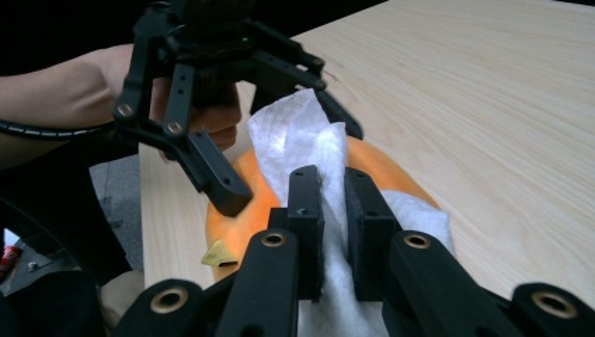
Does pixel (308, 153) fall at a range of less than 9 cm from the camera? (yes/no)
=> no
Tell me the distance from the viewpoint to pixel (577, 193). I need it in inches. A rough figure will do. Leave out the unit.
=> 8
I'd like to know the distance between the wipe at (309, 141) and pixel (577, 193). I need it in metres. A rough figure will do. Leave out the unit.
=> 0.21
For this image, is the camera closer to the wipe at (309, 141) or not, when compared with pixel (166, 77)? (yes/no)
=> yes
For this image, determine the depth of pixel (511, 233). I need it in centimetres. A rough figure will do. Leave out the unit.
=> 20
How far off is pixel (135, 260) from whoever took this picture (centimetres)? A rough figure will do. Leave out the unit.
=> 111
